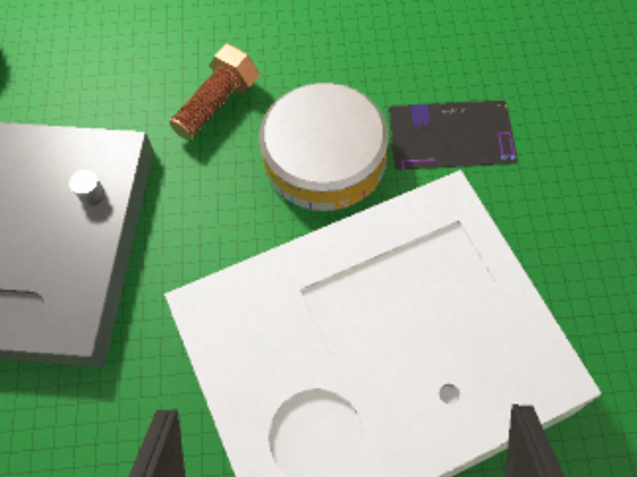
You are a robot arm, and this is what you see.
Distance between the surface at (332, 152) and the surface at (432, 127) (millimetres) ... 90
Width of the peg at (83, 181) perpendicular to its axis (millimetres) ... 17
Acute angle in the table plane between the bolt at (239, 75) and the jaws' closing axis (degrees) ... 57
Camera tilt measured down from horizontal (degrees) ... 64
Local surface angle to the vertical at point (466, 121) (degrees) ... 90
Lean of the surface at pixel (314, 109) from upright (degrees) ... 90
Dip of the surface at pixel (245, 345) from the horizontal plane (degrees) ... 0
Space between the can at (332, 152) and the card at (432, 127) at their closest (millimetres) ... 6
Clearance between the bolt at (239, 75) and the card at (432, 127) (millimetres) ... 95
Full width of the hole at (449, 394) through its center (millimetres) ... 11
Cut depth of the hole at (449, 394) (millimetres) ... 6
